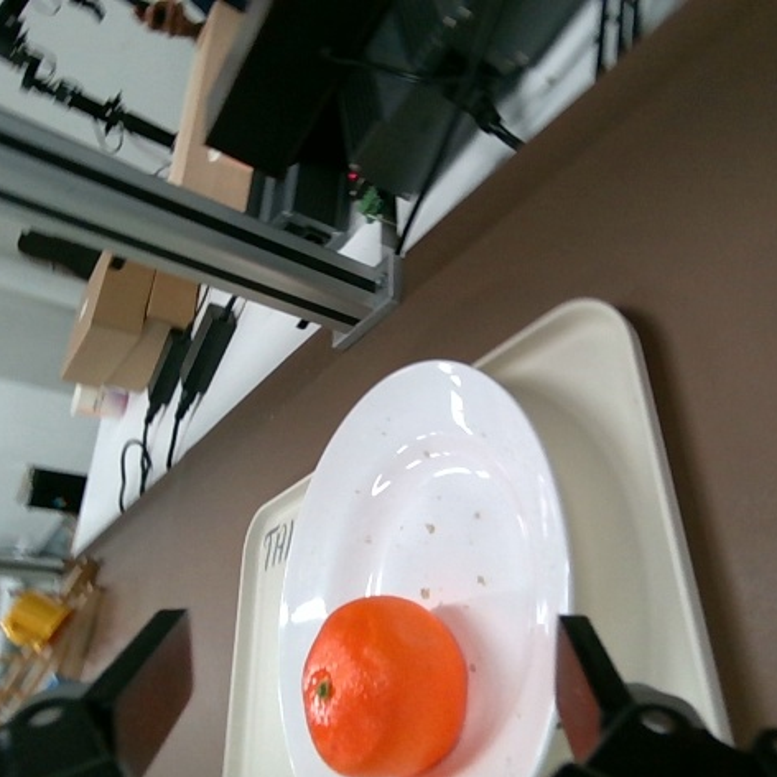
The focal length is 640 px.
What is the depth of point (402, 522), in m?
0.35
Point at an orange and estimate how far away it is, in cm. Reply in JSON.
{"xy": [384, 687], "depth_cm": 25.5}
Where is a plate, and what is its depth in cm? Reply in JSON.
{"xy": [440, 494], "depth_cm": 33.2}
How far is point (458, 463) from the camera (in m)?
0.32
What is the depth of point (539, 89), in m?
0.37
